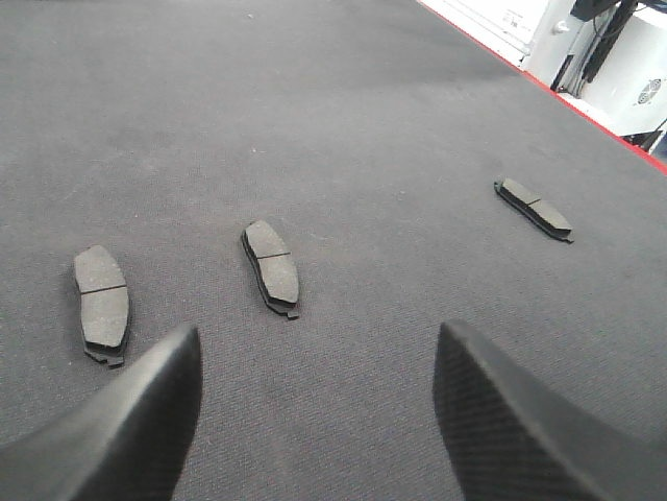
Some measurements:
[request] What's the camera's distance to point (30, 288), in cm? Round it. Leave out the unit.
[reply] 40
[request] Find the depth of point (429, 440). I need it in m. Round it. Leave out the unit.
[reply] 0.38
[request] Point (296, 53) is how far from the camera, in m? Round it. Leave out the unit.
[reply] 0.83
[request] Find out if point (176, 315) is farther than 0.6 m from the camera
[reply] no
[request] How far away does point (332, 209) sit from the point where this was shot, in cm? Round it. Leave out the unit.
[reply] 55
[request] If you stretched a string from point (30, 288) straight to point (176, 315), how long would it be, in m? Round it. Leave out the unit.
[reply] 0.11
